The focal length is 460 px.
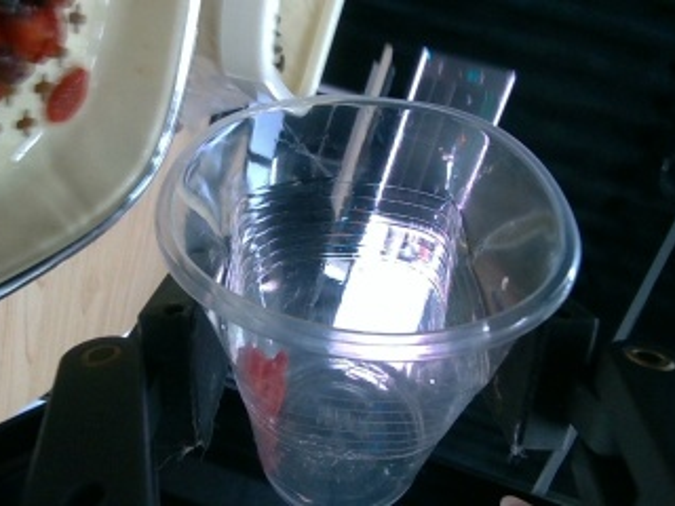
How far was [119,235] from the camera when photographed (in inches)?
15.73

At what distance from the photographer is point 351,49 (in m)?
1.905

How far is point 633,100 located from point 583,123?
198 mm

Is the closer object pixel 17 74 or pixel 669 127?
pixel 17 74

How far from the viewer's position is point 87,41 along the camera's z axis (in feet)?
0.424

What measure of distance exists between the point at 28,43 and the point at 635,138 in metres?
2.275

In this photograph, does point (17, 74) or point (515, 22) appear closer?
point (17, 74)

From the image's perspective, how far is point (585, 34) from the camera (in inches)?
73.61

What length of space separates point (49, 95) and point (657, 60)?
230.3cm

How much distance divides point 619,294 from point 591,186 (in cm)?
49.4

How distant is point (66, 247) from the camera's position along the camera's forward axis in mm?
112

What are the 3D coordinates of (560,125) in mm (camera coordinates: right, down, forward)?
(899, -520, 1942)

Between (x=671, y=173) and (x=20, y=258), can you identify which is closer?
(x=20, y=258)

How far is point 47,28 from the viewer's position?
9.0cm

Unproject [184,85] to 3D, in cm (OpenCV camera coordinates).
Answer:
(-5.0, -5.5, 14.6)

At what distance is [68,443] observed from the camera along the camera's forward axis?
50 mm

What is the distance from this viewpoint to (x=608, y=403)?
0.070 metres

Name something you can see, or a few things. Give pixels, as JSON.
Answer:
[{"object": "clear plastic cup", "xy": [368, 296]}]
